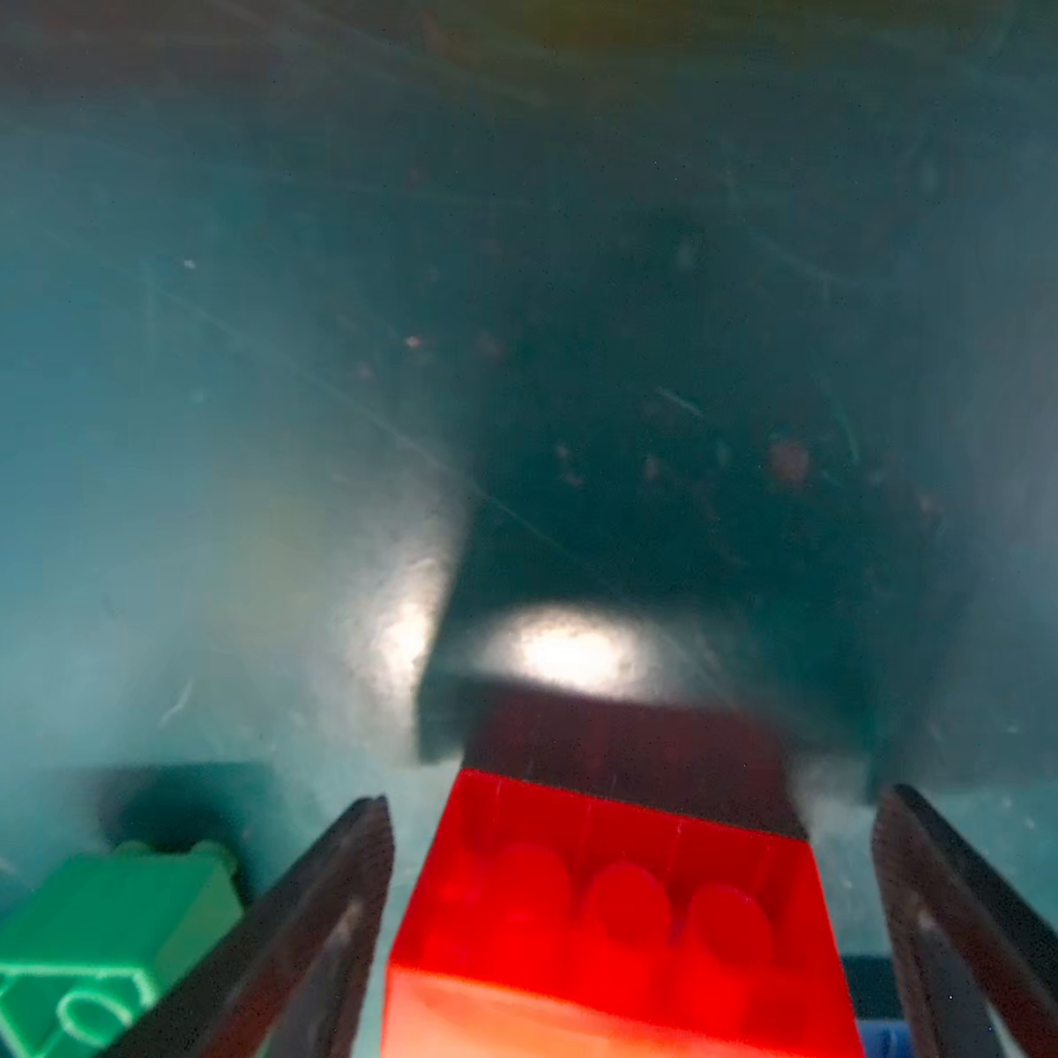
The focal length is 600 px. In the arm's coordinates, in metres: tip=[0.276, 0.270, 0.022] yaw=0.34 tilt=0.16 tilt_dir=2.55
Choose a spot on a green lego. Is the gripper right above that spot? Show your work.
Green lego: at (122, 920)
Spot straight below the gripper: (600, 835)
Offset right in the image ≈ -0.080 m
Offset up in the image ≈ -0.017 m
Image right, in the arm's axes = (cos(yaw), sin(yaw)) = (cos(0.34), sin(0.34)) = (0.943, 0.333)
Image up, in the arm's axes = (-sin(yaw), cos(yaw)) = (-0.333, 0.943)
Move = offset right · image right + offset up · image up = -0.080 · (0.943, 0.333) + (-0.017) · (-0.333, 0.943) = (-0.070, -0.043) m
Target = tip + move = (0.276, 0.270) + (-0.070, -0.043) = (0.206, 0.227) m
Distance to move = √((-0.070)² + (-0.043)²) = 0.082 m
Lined up (within 0.02 m)? 0.082 ≥ 0.02, so no
